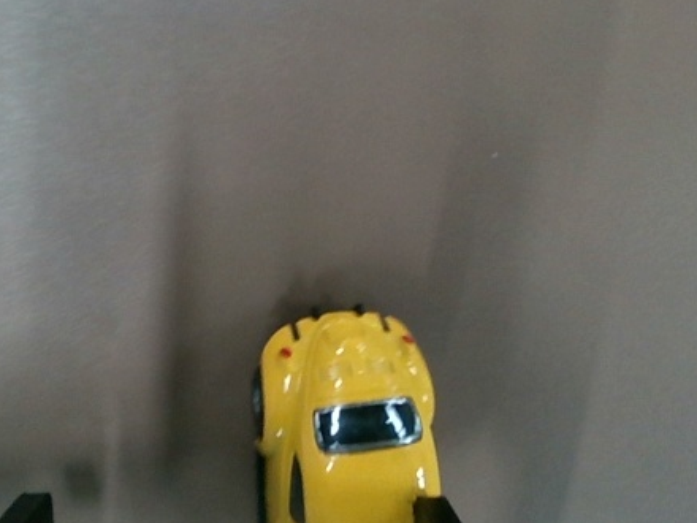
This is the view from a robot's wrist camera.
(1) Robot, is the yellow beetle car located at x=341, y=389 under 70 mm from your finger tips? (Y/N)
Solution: Y.
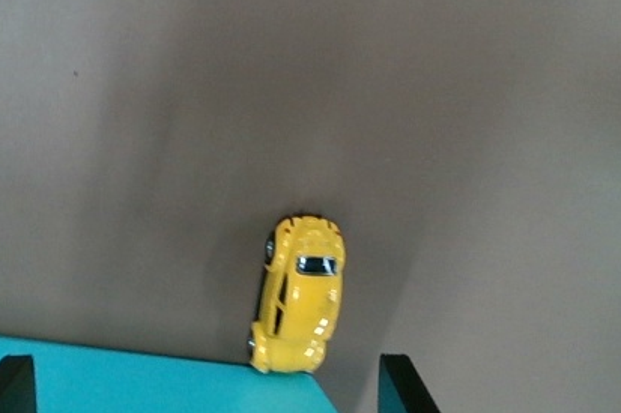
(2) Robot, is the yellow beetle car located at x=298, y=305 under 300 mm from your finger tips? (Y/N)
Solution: Y.
